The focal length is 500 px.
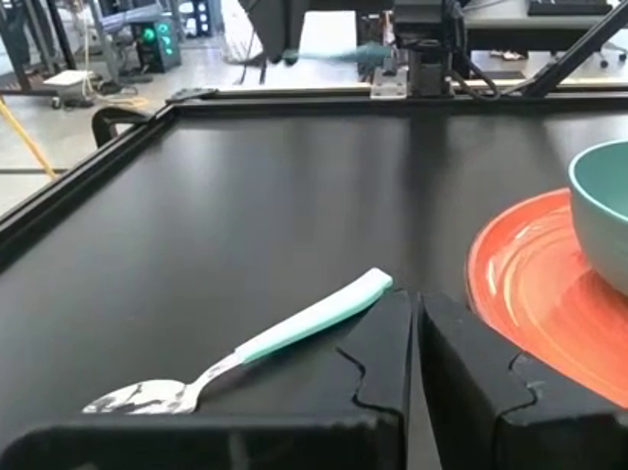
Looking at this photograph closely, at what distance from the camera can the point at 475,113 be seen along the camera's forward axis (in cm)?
62.4

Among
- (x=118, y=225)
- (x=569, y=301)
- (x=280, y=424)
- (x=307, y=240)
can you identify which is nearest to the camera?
(x=280, y=424)

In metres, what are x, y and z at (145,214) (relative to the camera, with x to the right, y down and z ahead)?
(-0.152, -0.019, 0.472)

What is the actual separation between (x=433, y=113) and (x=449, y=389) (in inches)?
23.86

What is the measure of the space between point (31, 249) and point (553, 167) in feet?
1.575

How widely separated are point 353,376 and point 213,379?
0.235m

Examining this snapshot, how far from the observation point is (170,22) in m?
4.533

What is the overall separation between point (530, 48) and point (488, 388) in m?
0.974

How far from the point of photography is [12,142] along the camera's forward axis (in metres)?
3.334

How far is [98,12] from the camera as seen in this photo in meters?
3.925

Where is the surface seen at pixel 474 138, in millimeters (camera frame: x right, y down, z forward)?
(187, -113, 557)

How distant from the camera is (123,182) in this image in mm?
541

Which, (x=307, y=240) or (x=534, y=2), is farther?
(x=534, y=2)

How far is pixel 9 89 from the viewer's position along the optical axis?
4089mm

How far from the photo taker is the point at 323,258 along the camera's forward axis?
0.377m

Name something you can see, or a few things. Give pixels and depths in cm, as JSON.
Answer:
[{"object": "spoon", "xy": [246, 348], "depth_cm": 28.7}]

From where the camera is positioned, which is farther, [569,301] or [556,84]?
[556,84]

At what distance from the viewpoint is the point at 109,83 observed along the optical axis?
4.087 metres
